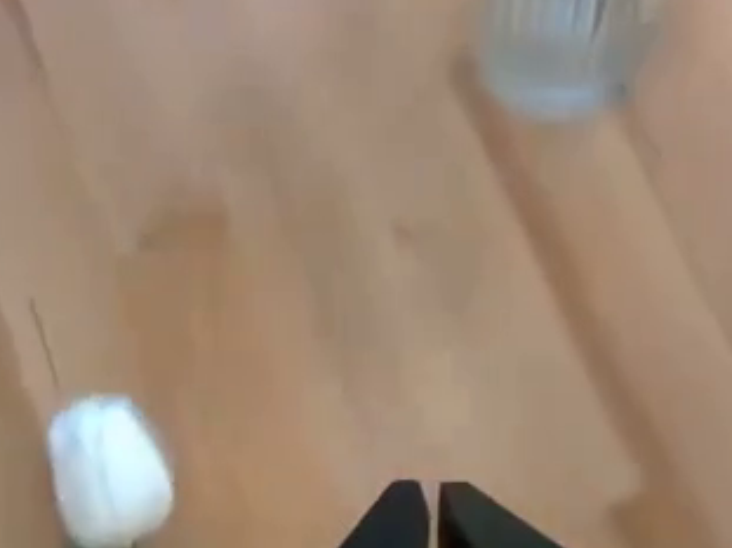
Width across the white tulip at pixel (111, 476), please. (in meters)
0.034 m

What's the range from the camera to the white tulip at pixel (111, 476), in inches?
9.0 in

